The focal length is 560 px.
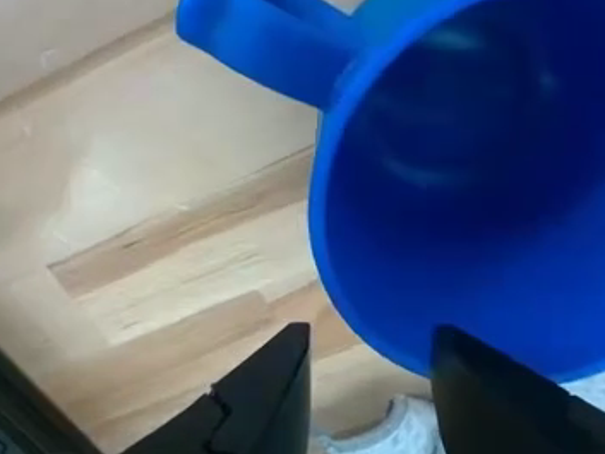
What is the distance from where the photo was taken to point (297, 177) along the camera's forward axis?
243 mm

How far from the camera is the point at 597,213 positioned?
0.513 ft

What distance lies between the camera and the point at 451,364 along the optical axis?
8.8 centimetres

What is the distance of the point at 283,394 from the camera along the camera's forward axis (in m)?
0.074

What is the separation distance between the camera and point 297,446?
0.280 ft

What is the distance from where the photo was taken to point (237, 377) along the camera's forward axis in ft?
0.264

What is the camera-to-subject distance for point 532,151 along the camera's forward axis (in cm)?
18.4

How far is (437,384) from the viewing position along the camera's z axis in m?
0.098

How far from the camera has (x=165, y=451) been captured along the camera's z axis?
0.194 feet
